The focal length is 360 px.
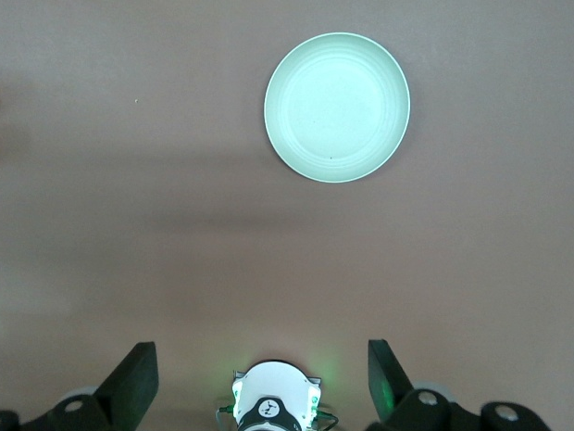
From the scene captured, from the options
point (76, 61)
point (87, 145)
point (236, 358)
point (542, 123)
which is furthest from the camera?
point (236, 358)

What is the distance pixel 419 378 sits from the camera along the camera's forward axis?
0.721 m

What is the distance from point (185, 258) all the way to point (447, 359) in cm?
54.9

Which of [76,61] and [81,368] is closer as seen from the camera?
[76,61]

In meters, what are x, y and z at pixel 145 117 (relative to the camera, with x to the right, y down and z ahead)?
(-0.241, -0.168, 0.610)

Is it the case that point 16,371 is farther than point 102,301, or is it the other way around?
point 16,371

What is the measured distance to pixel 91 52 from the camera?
0.585m

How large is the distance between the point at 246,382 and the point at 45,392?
0.495 metres

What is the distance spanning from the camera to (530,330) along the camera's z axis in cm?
66.4

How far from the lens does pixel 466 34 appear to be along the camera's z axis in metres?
0.526

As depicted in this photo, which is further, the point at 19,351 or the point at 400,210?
the point at 19,351

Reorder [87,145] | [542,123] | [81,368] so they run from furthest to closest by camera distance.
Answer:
1. [81,368]
2. [87,145]
3. [542,123]

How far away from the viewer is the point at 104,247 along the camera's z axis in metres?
0.695

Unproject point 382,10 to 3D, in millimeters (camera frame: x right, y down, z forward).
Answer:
(142, -303, 527)

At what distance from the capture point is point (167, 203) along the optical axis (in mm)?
654

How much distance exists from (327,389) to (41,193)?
69.1 centimetres

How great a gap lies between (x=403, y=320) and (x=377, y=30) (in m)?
0.508

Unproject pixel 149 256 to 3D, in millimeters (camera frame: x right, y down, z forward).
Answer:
(-266, 79, 692)

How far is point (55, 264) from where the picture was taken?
0.718 m

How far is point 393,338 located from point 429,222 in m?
0.244

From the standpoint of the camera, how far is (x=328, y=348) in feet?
2.360

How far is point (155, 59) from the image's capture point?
1.900 feet

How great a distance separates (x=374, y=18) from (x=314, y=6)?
0.091m
